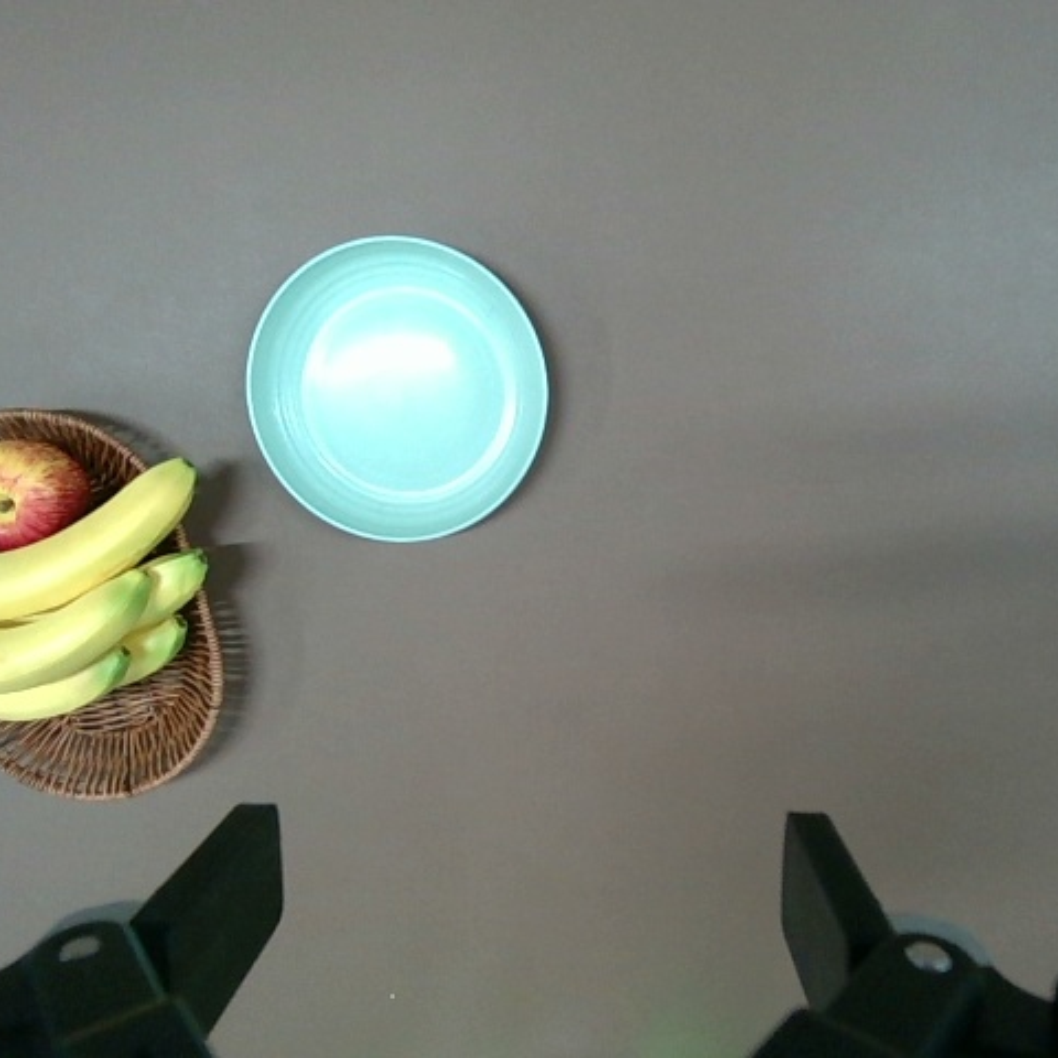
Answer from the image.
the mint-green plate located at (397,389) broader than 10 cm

yes

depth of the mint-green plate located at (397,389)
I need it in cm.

58 cm.

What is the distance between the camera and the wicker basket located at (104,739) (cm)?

It's 62 cm away.

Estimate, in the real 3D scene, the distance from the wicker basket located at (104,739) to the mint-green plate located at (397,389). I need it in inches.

About 13 in, straight-line.

